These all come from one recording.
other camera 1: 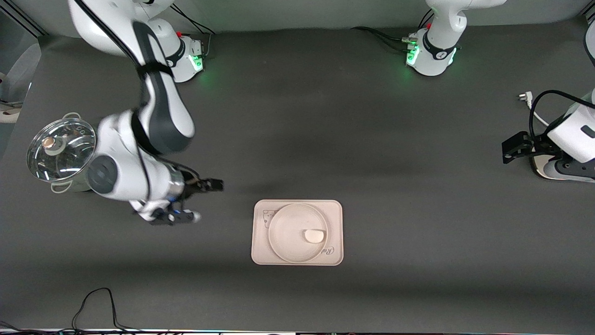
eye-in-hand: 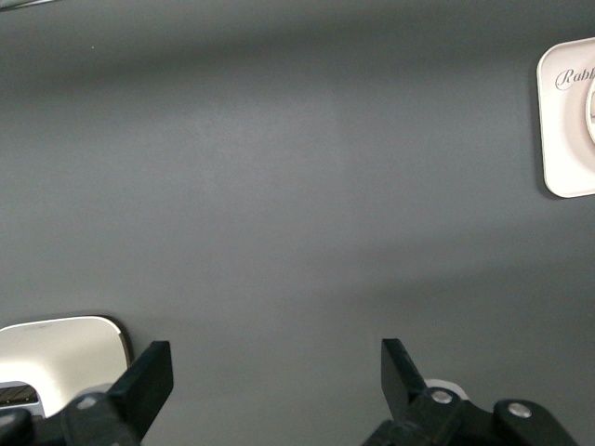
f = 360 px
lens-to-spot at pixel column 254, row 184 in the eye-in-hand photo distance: 22.2 in
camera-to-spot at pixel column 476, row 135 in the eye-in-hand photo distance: 21.2 in
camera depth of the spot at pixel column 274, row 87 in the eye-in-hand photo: 21.3 in
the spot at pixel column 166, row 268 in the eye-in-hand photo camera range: 23.1 in
